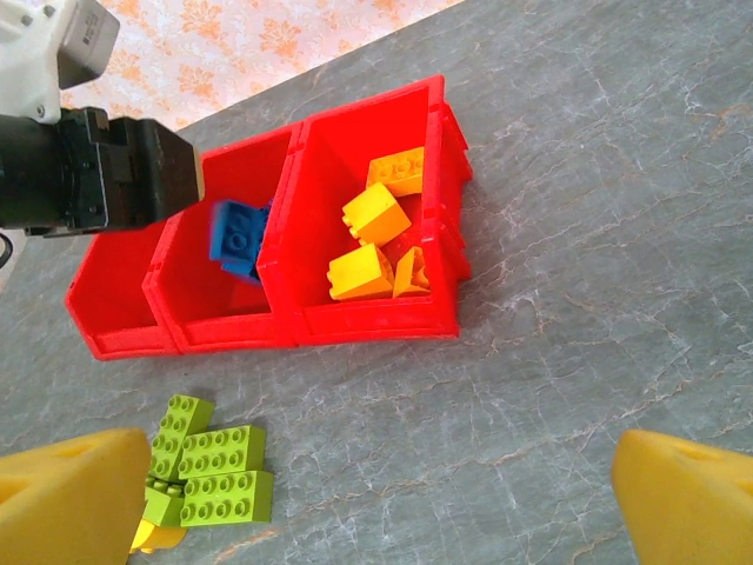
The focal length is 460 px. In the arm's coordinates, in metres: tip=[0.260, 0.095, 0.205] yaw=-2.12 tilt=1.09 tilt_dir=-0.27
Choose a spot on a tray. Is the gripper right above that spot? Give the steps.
Tray: pixel (364, 320)
Spot straight below the gripper: (555, 522)
Gap right in the image ~ -0.091 m
Gap up in the image ~ 0.119 m
Image right, in the arm's axes = (cos(yaw), sin(yaw)) = (cos(-2.12), sin(-2.12)) = (-0.522, -0.853)
Image up, in the arm's axes = (-sin(yaw), cos(yaw)) = (0.853, -0.522)
Move = gap right * image right + gap up * image up = -0.091 * (-0.522, -0.853) + 0.119 * (0.853, -0.522) = (0.149, 0.016) m
New position = tip + move = (0.260, 0.095) + (0.149, 0.016) = (0.409, 0.111) m
Length of the move = sqrt(0.149**2 + 0.016**2) = 0.150 m
Lined up (within 0.02 m)? 0.150 >= 0.02, so no
